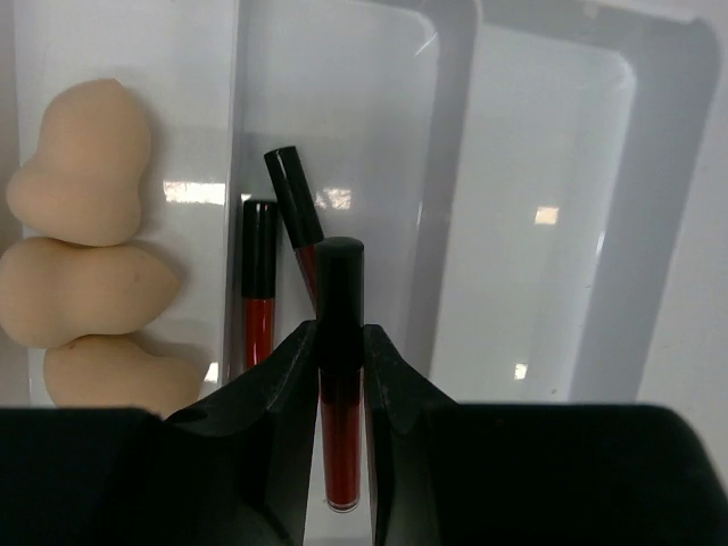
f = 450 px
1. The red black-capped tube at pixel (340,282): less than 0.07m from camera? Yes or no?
no
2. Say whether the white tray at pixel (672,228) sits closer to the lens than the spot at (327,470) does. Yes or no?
no
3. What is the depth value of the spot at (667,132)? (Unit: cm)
20.8cm
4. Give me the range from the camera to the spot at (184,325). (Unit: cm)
18.3cm
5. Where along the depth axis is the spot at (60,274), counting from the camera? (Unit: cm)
14.3cm
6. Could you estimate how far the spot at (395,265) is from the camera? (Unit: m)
0.194m
